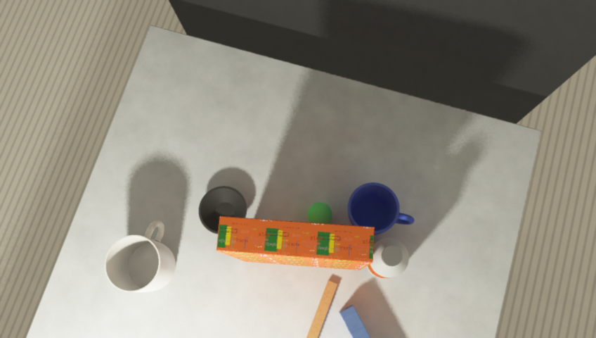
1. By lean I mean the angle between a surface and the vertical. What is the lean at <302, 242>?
about 90°
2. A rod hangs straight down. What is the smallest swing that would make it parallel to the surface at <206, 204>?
about 42°
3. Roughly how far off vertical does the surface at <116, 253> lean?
about 0°
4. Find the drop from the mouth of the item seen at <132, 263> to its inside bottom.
about 9.5 centimetres
